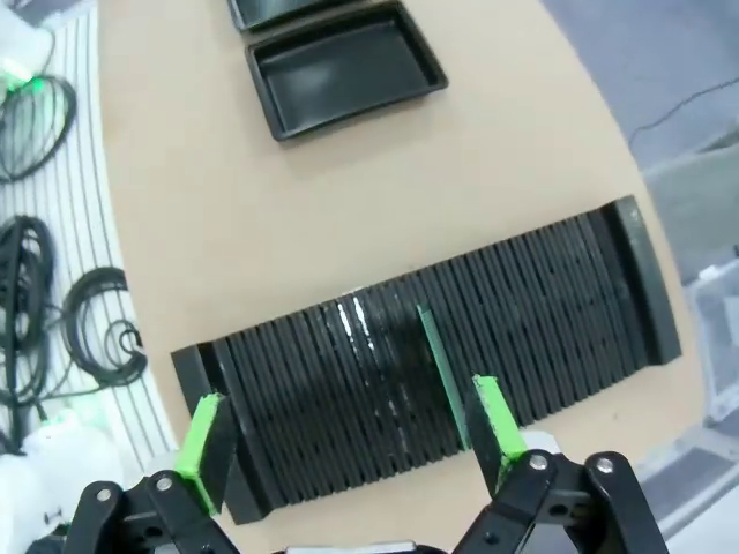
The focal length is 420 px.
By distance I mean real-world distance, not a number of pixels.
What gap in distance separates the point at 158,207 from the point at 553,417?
47.6 centimetres

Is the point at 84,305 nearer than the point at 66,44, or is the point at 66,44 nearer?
the point at 84,305

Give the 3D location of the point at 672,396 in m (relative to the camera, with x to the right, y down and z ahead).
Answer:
(0.354, 0.128, 0.390)

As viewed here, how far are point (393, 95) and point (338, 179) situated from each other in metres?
0.113

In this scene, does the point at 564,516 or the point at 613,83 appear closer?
the point at 564,516

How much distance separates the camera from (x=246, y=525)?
0.380 metres

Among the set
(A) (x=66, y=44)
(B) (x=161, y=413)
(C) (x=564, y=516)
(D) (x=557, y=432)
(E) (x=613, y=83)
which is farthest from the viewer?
(E) (x=613, y=83)

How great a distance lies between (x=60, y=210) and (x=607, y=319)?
80.6cm

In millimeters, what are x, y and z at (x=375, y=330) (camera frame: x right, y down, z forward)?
(4, 39, 378)

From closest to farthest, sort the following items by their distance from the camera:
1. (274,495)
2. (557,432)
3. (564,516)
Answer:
(564,516) < (274,495) < (557,432)

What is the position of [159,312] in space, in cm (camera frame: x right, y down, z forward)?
(-22.2, 2.6, 40.1)

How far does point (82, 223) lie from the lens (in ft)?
1.836

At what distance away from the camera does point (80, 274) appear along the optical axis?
0.553m

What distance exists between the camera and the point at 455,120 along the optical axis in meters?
0.419

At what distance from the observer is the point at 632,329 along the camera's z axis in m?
0.372

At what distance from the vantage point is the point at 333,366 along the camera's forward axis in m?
0.375

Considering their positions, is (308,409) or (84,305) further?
(84,305)

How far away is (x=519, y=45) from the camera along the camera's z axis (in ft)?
1.407

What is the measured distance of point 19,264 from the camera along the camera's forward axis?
0.516m

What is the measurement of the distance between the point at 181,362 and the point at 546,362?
34.1 centimetres

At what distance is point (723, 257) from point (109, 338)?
6.490ft

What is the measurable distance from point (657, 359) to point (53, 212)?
88.8 cm

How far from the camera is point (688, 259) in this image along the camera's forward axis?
127.4 centimetres
